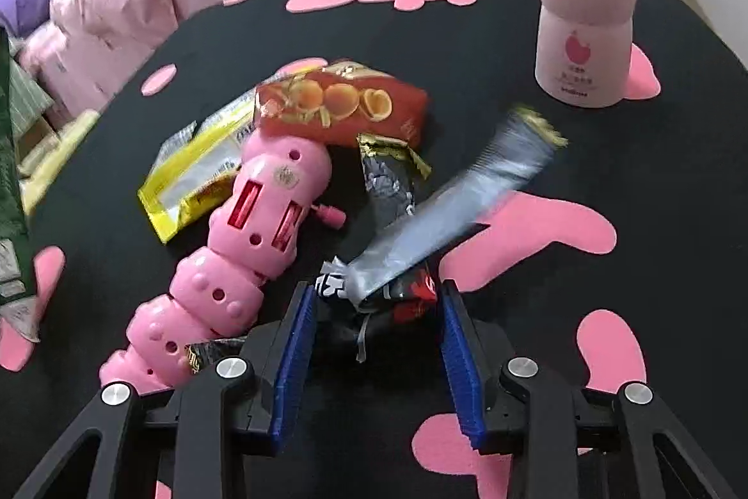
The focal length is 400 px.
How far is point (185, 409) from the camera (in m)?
0.06
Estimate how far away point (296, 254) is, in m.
0.16
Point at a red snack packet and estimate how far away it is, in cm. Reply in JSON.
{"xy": [333, 104], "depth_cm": 16.3}
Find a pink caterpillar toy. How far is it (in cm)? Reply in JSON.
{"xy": [215, 294], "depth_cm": 12.6}
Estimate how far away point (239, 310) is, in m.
0.13
